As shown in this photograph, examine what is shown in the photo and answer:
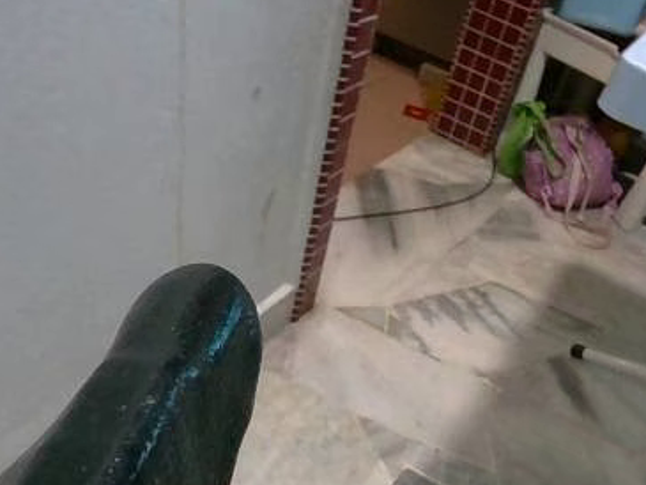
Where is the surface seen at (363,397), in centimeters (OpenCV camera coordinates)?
(6.5, 24.6, 113.2)

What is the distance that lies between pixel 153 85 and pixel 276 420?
1.764 feet

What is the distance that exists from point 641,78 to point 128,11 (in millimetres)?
447

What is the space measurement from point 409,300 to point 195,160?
61.3cm

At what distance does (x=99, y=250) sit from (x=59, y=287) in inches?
2.22

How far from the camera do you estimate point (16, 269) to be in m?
0.699

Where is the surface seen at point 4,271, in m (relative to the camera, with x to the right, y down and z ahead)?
(-0.285, 0.028, 0.688)

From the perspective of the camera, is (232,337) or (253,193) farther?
(253,193)

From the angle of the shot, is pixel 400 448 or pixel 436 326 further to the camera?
pixel 436 326

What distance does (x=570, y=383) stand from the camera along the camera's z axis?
124.2cm

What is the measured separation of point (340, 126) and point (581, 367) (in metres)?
0.645

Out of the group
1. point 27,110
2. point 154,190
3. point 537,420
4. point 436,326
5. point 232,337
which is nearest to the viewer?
point 232,337

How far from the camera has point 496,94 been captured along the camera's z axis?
1.738 m

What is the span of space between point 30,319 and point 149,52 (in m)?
0.286

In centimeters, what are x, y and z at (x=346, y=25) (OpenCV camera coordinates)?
(3.3, -28.7, 97.2)

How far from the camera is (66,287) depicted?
0.765 m

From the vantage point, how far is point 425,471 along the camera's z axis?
1.034 meters

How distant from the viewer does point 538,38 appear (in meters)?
1.673

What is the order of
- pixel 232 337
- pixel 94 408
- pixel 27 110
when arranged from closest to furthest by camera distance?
pixel 94 408, pixel 232 337, pixel 27 110

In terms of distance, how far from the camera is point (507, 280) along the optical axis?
144.8 centimetres

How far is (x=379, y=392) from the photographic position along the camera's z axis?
1.149 meters

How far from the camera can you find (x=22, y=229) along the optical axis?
0.684 metres

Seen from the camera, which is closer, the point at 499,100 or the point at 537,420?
the point at 537,420
